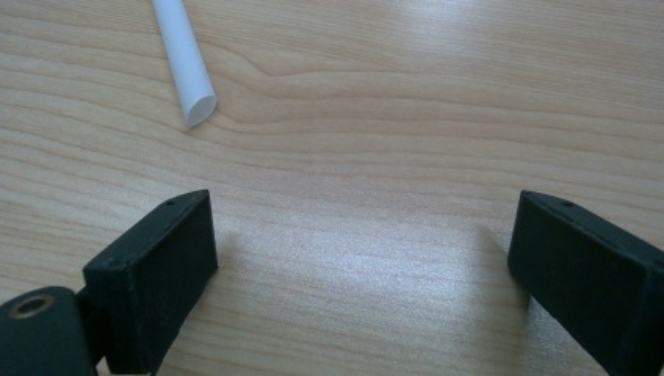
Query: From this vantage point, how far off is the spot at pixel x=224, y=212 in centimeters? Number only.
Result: 10.8
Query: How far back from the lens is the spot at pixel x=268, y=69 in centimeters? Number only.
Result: 13.7
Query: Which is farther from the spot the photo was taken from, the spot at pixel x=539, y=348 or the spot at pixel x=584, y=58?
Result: spot at pixel x=584, y=58
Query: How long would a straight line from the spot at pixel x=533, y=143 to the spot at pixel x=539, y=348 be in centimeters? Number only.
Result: 6.8
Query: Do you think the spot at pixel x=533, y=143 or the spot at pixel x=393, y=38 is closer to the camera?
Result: spot at pixel x=533, y=143
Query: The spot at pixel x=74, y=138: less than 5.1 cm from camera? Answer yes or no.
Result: no
